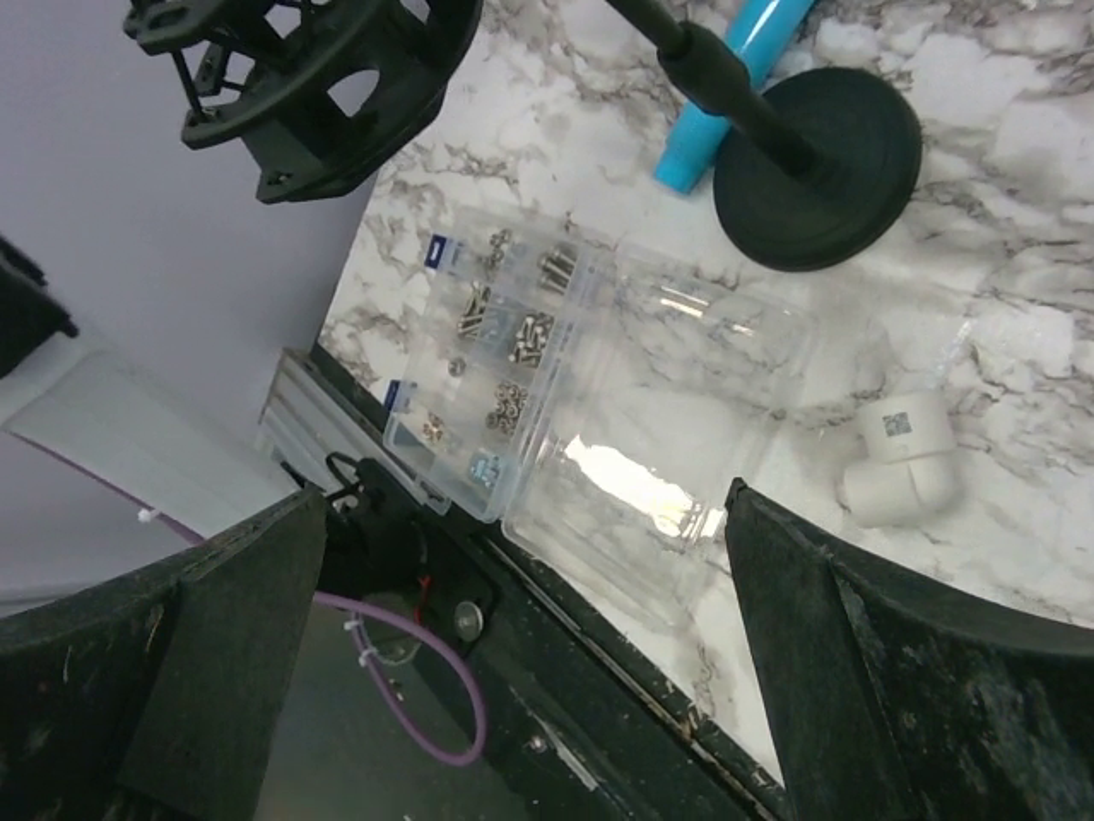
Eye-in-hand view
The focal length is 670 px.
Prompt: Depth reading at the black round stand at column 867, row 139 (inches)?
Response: 13.3 inches

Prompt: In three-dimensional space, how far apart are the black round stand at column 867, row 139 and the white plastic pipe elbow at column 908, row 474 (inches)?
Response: 6.7 inches

